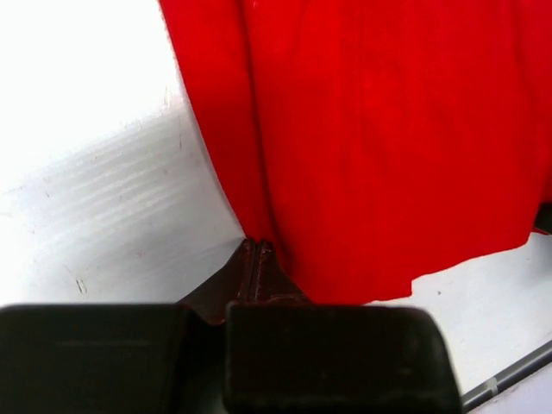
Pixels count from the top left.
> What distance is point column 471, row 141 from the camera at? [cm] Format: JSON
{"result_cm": 16.2}
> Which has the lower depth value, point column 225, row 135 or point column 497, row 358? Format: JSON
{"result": "point column 225, row 135"}
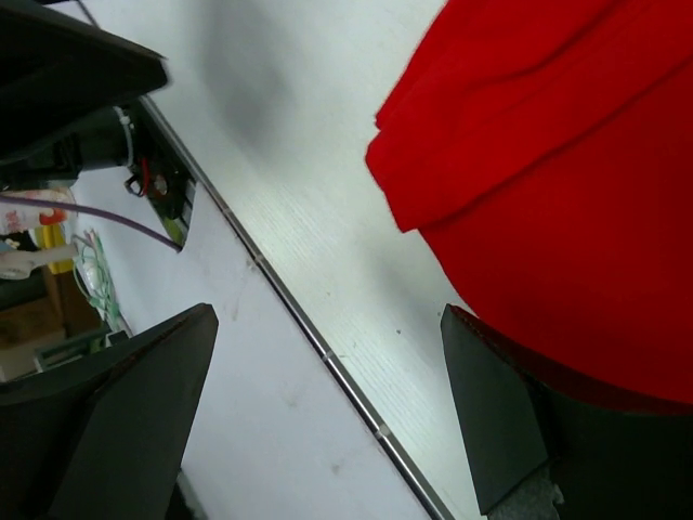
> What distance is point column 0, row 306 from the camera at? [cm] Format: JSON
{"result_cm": 408.7}
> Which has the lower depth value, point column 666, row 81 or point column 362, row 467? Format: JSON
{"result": "point column 666, row 81"}
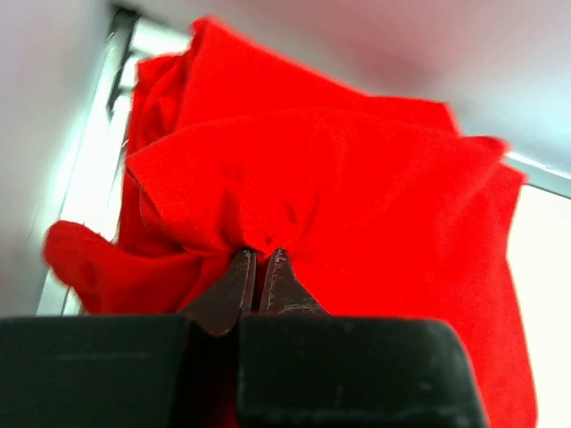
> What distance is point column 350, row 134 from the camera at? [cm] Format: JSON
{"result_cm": 18.2}
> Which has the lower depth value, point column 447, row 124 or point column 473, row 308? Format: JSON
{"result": "point column 473, row 308"}
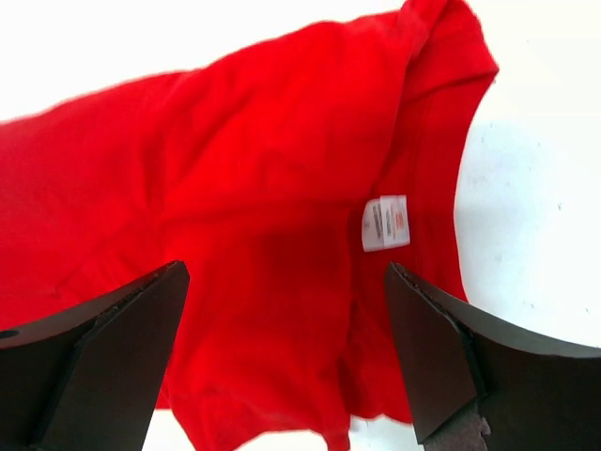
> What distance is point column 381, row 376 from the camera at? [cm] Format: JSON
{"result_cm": 22.1}
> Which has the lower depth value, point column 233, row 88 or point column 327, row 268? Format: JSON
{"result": "point column 233, row 88"}
